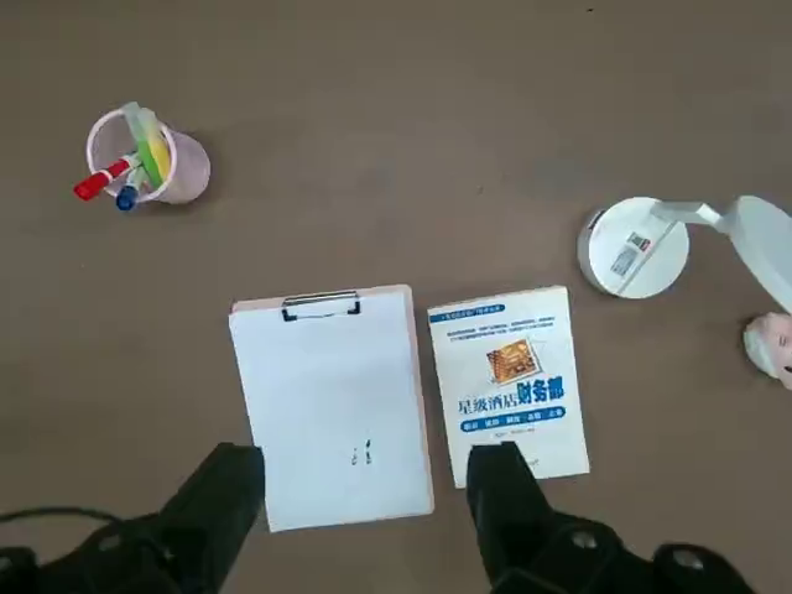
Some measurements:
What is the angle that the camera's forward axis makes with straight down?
approx. 8 deg
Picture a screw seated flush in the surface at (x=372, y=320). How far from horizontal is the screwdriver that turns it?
approx. 89 deg
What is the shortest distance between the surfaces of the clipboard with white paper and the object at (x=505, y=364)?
approx. 0.7 inches
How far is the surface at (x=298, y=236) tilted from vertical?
approx. 90 deg
